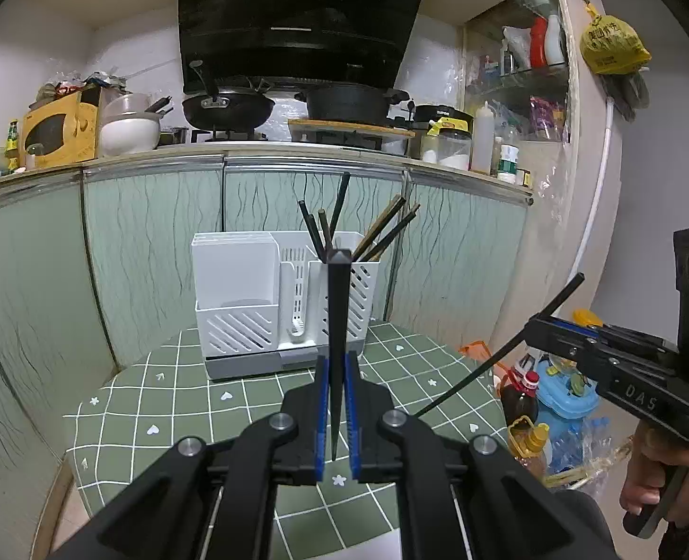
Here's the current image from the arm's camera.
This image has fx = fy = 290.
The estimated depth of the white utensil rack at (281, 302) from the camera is 35.9 cm.
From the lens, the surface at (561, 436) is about 57.2 cm away.
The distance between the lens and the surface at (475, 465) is 5.8 cm.
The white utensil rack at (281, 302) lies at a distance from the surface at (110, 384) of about 27.7 cm.
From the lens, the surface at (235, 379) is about 36.2 cm away.
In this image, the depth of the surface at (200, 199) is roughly 63.2 cm.
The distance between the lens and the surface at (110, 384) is 28.5 cm.
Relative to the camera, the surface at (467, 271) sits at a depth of 81.6 cm.
